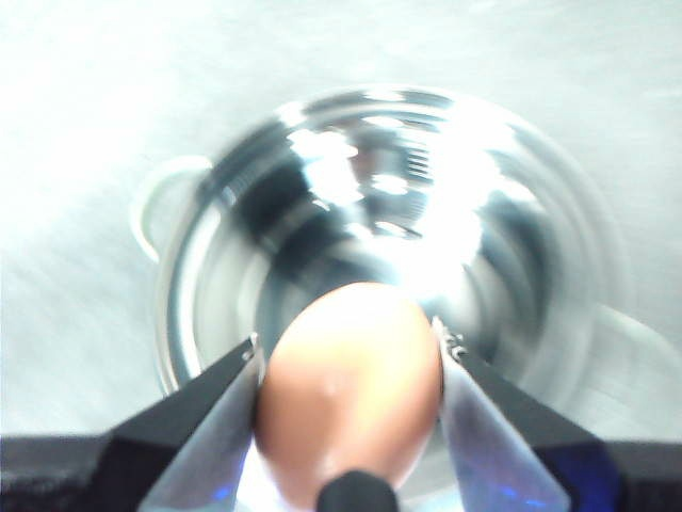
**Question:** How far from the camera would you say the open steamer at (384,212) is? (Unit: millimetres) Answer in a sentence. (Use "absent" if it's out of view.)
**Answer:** From where the picture was taken, the open steamer at (384,212) is about 354 millimetres away.

